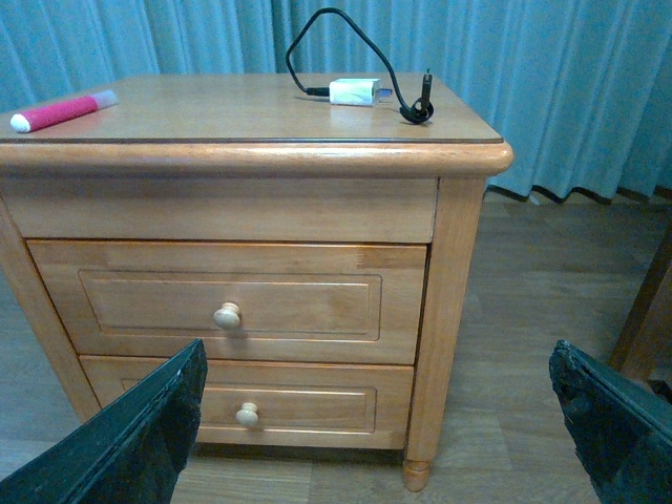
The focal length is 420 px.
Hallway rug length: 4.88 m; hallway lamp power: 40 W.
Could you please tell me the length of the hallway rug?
4.88 m

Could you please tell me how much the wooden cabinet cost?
I can't tell its price from the photo.

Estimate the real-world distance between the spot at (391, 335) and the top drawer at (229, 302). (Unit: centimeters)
approx 16.3 cm

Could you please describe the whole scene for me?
A light brown wooden cabinet stands on a greyish wood-look floor, with blue curtains hanging behind it. On its top are a pink and white cylinder, a small white and blue block, and a looping black cable. Dark teal gripper fingers reach in from the lower left and lower right, and part of another piece of dark furniture shows at the right edge.

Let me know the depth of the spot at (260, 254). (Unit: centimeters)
Roughly 37.5 cm from the viewpoint.

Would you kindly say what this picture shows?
It shows a light wooden cabinet with round-knobbed drawers and a few small items on top, standing on a wood-look floor in front of blue curtains.

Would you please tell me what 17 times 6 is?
102

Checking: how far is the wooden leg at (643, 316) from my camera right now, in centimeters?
Approximately 60.6 cm.

